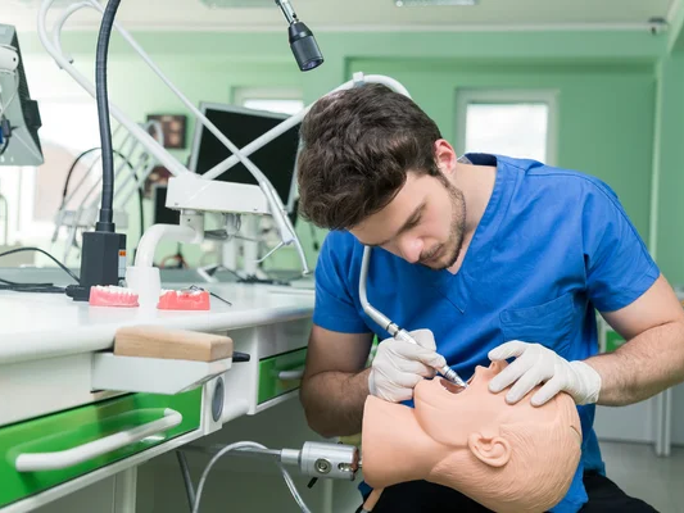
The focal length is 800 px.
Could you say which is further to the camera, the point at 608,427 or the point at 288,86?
the point at 288,86

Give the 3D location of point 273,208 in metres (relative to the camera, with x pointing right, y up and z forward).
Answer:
(-0.14, 0.10, 1.58)

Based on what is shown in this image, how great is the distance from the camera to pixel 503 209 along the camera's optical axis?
4.43ft

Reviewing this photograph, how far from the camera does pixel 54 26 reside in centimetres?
163

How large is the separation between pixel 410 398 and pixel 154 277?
1.49ft

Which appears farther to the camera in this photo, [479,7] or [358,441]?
[479,7]

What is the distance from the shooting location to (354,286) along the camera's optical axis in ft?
4.70

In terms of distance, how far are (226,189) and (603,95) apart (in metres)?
5.31

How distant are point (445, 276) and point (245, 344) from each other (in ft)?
1.16

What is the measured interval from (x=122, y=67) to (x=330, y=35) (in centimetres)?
201

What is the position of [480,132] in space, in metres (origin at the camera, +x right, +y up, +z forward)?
(1.13, 1.01, 6.54)

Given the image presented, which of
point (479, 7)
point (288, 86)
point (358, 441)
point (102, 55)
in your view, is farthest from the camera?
point (288, 86)

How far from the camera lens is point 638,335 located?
4.36 ft

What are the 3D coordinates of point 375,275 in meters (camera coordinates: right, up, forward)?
(0.06, -0.03, 1.43)

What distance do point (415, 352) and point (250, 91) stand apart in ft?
20.1

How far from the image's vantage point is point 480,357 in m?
1.33

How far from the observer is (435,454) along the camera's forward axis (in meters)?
1.00

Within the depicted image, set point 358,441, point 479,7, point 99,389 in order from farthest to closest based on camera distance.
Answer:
point 479,7
point 358,441
point 99,389

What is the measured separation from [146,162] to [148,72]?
14.1 feet

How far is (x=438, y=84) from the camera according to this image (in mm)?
6415

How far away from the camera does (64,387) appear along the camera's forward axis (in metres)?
0.80

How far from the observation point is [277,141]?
8.81 feet

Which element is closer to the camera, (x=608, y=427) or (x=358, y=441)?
(x=358, y=441)
